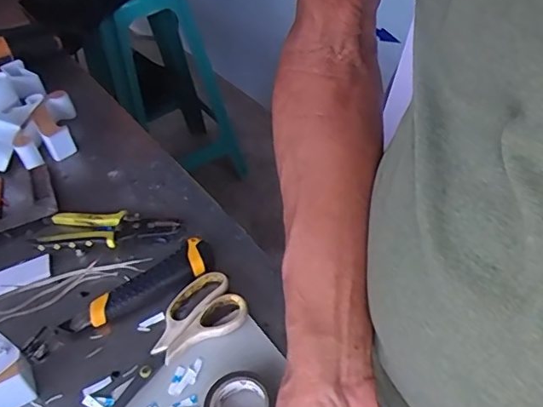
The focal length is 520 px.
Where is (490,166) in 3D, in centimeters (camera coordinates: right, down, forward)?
(10.6, -1.8, 25.1)

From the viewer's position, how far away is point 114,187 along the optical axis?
67.9cm

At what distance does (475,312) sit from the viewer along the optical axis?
0.243 metres

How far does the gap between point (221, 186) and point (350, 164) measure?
4.492ft

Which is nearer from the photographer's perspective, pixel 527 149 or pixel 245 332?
pixel 527 149

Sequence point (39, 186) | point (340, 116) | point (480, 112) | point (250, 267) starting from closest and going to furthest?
point (480, 112)
point (340, 116)
point (250, 267)
point (39, 186)

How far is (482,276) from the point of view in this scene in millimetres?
244

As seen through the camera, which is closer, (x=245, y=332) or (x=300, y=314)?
(x=300, y=314)

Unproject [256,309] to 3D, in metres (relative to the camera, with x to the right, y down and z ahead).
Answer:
(-0.015, 0.105, 0.524)

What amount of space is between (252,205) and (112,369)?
49.02 inches

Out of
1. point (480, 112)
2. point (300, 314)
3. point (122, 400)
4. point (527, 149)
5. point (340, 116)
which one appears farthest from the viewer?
point (122, 400)

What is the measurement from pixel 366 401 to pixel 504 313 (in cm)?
12.1

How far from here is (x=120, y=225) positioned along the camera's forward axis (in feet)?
2.007

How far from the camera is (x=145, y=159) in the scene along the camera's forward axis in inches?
28.48

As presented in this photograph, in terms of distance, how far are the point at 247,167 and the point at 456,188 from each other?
1.539 metres

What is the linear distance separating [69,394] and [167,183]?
0.285 m

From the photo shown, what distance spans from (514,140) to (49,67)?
90.1 cm

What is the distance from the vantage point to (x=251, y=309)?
1.717 ft

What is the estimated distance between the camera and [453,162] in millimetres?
271

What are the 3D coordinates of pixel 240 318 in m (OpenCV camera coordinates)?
(-0.029, 0.108, 0.501)

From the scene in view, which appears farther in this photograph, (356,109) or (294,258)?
(356,109)

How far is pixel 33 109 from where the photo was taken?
767 millimetres

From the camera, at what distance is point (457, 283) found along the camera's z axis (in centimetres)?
24.9
